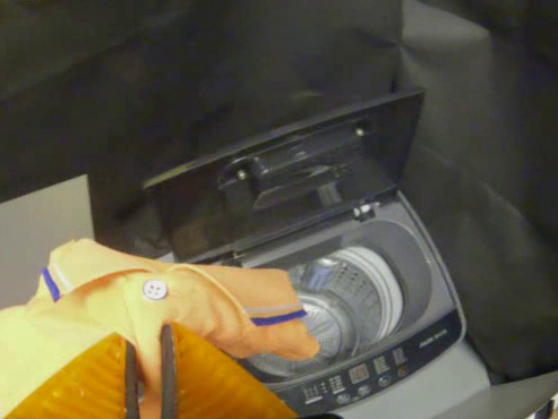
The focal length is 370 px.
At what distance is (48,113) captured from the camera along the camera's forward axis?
49.5cm

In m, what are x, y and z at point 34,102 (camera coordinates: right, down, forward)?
(-0.379, -0.199, 0.462)

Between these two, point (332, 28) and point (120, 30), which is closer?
point (120, 30)

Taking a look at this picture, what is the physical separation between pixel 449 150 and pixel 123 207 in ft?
2.541

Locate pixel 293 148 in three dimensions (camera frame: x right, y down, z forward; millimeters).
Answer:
(18, -74, 396)

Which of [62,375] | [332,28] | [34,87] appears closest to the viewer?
[62,375]

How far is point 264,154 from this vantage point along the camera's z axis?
382 mm

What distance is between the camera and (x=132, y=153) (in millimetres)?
684

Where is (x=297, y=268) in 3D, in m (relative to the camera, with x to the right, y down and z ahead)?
(0.032, 0.106, 0.570)

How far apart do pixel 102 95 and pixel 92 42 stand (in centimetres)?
11.6

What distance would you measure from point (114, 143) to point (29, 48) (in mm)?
279

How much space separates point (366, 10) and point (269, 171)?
513 mm

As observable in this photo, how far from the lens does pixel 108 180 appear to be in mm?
700

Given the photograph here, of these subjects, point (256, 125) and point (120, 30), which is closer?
point (120, 30)

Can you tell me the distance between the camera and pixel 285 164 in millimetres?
410

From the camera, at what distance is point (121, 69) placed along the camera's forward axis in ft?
1.710

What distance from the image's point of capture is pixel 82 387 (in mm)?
82

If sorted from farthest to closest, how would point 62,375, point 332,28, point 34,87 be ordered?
1. point 332,28
2. point 34,87
3. point 62,375

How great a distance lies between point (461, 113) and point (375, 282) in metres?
0.434

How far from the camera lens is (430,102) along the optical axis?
28.48 inches

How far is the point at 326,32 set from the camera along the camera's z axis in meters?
0.660

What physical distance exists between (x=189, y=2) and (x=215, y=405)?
62.1cm

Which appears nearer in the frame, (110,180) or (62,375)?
(62,375)
